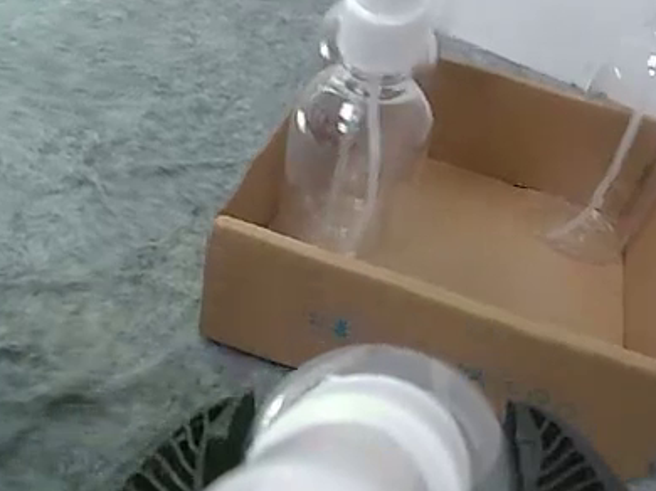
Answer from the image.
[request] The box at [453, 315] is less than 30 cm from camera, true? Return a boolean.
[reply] true
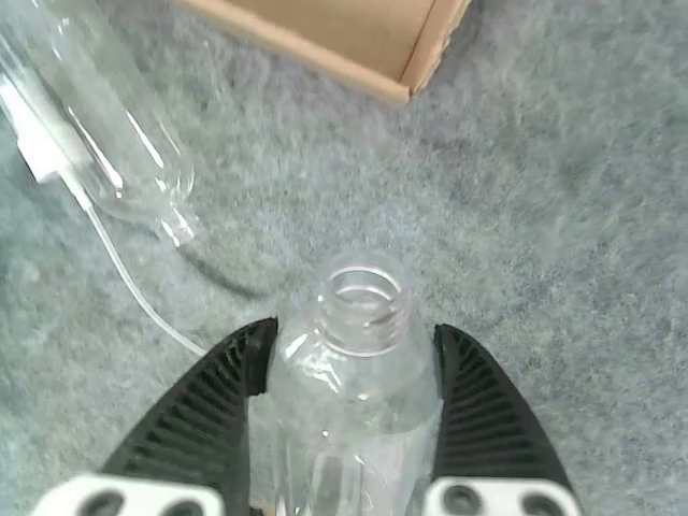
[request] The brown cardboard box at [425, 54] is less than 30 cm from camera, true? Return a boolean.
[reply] true
